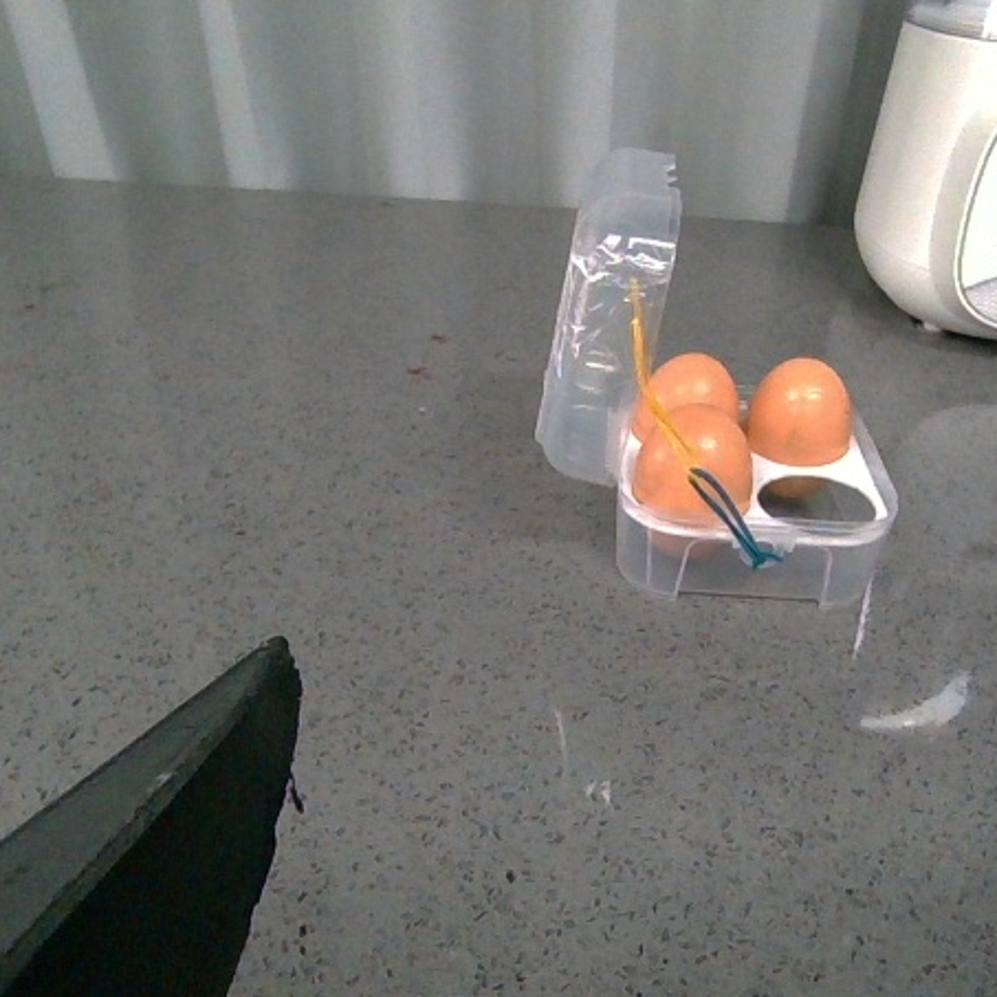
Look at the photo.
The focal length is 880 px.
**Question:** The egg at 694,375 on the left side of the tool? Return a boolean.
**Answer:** false

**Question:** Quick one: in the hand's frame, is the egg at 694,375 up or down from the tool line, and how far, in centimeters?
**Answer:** down 6.3 cm

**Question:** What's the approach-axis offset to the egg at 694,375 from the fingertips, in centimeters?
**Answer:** 23.9 cm

